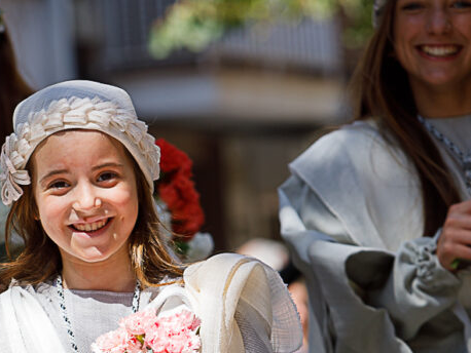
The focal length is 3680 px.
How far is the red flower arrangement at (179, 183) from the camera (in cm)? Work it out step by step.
Edge pixels: (162, 138), (186, 241)
True span: about 29.9 cm
Apparent span = sqrt((186 - 162)^2 + (241 - 138)^2) = 106 px
Depth = focal length * true span / apparent span = 3680 * 29.9 / 106 = 1038.0 cm
